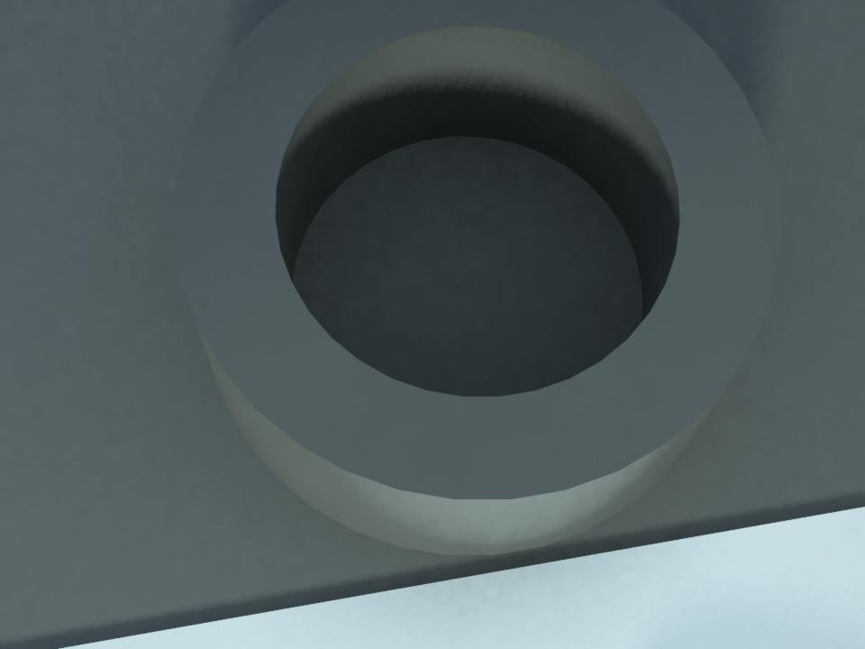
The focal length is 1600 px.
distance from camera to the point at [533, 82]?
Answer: 32.9 cm
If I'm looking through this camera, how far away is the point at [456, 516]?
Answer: 29.3 cm
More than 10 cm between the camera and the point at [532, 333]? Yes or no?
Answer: yes
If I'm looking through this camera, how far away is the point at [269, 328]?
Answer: 29.0 cm
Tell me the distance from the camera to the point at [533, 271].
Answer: 34.7 cm
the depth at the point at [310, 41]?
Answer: 31.0 cm
